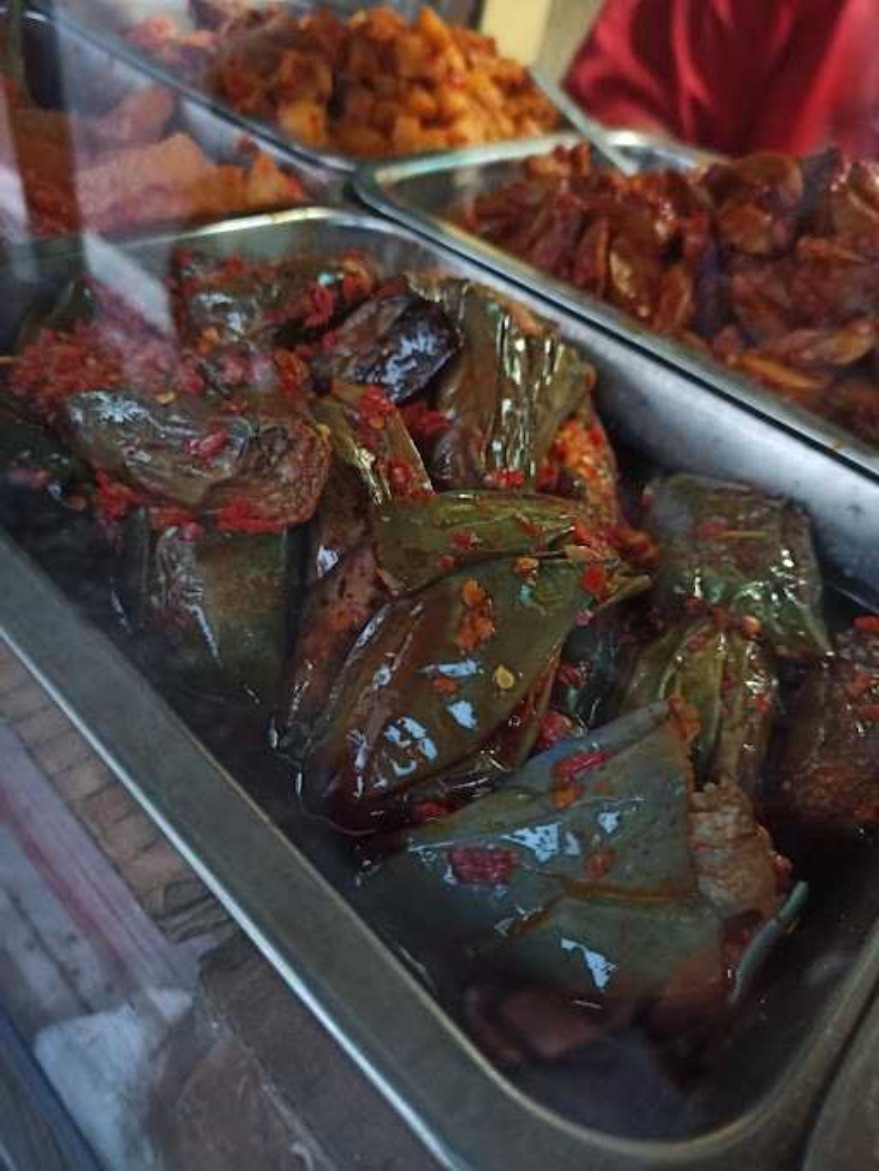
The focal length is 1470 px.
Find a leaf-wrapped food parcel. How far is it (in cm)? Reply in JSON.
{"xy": [589, 873], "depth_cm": 34.7}
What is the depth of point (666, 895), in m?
0.346
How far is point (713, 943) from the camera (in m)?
0.345
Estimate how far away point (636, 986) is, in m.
0.341
